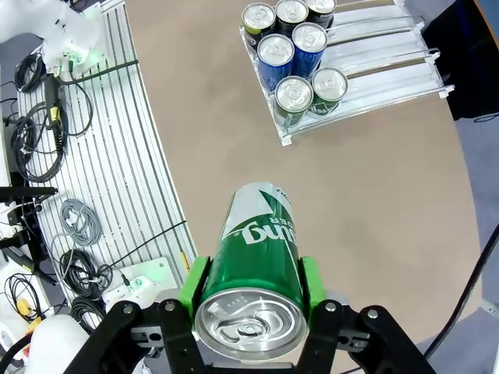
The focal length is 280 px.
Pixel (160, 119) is 0.00m above the table.
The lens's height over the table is 0.51m.
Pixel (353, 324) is 0.42m above the table.
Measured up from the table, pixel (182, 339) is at 0.43m.
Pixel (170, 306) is 0.42m above the table.
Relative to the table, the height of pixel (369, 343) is 0.42m.
